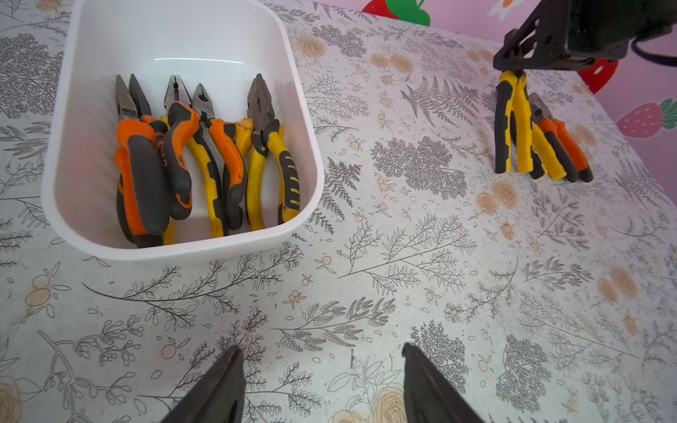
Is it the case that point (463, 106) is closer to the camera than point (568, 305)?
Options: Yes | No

No

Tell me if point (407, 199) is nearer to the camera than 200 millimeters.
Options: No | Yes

No

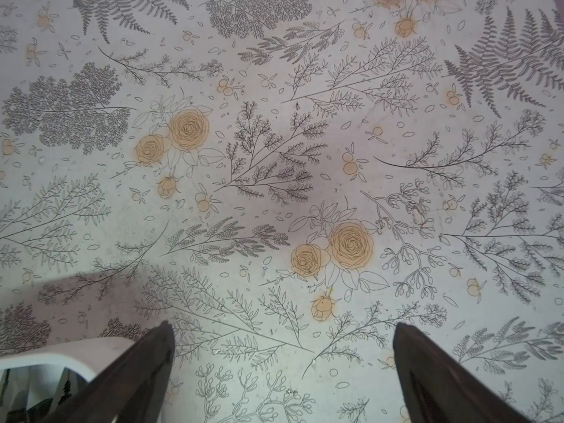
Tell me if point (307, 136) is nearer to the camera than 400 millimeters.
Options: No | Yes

Yes

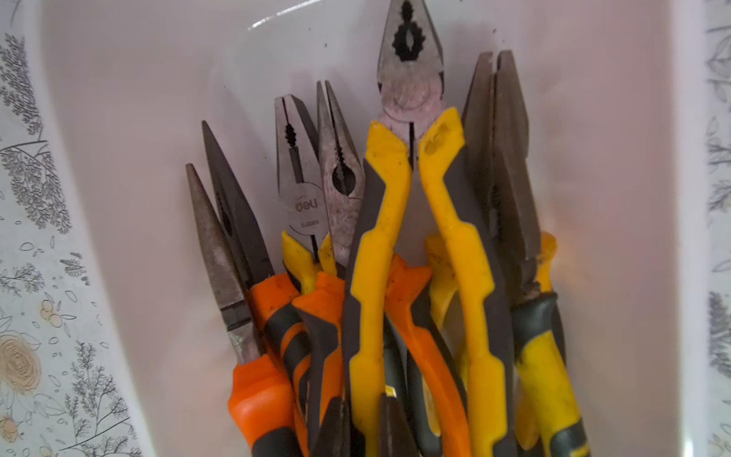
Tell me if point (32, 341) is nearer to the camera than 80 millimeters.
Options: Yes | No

No

